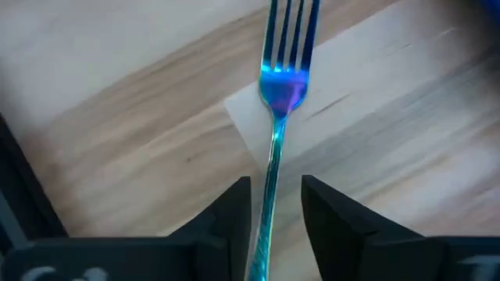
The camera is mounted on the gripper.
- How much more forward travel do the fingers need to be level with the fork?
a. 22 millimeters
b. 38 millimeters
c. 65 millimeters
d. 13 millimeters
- b
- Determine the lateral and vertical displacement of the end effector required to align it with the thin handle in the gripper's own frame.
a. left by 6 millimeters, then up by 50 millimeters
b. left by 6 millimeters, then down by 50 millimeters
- b
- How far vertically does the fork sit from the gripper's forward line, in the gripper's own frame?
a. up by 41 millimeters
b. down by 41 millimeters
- a
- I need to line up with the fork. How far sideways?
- Right by 6 millimeters
